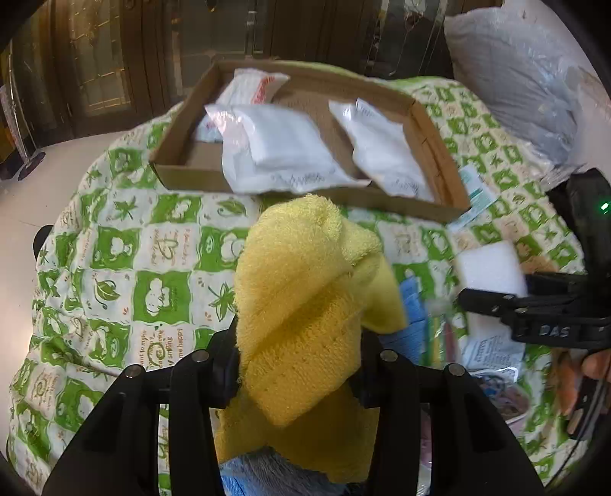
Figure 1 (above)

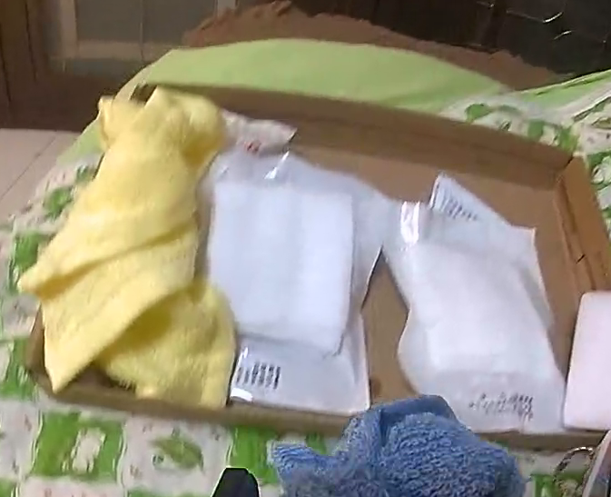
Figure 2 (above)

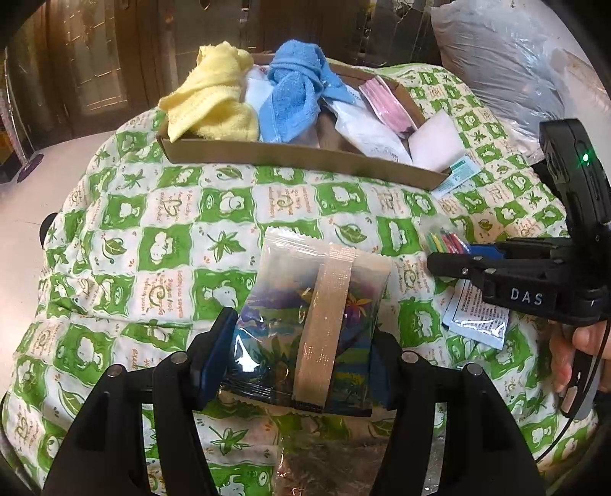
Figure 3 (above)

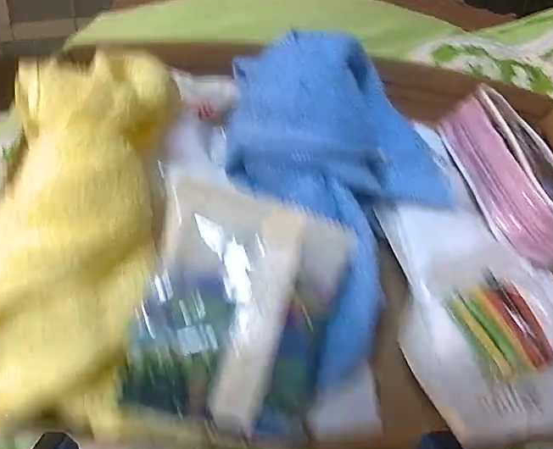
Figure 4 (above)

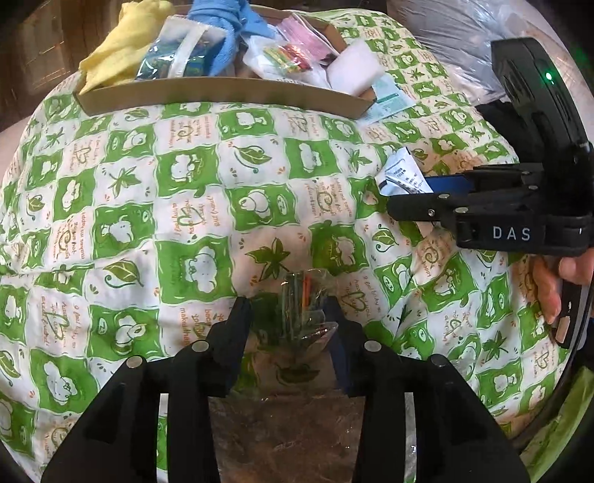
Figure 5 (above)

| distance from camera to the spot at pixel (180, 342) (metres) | 0.10 |
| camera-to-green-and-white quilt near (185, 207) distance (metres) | 0.13 |
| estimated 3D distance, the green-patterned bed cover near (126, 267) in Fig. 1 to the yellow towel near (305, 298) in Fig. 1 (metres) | 0.14 |
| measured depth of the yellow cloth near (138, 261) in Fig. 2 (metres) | 0.22 |
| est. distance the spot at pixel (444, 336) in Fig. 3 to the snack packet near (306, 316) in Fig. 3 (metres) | 0.14 |
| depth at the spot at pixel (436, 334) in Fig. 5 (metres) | 0.12 |
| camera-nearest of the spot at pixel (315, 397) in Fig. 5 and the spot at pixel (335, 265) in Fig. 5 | spot at pixel (315, 397) in Fig. 5 |
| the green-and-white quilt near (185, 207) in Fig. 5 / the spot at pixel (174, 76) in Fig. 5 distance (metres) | 0.13 |
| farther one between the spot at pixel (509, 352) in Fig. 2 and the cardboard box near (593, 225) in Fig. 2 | cardboard box near (593, 225) in Fig. 2 |
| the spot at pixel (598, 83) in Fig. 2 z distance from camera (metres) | 0.42 |
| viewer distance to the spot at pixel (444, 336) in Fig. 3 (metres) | 0.15 |
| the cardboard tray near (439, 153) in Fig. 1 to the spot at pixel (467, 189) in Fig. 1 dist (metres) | 0.06 |
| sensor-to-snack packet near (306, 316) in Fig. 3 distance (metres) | 0.09 |
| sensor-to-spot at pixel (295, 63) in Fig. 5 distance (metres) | 0.17 |
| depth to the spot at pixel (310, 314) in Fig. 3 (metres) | 0.09 |
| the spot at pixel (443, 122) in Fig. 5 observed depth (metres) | 0.22 |
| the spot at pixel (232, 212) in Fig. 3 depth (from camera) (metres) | 0.18 |
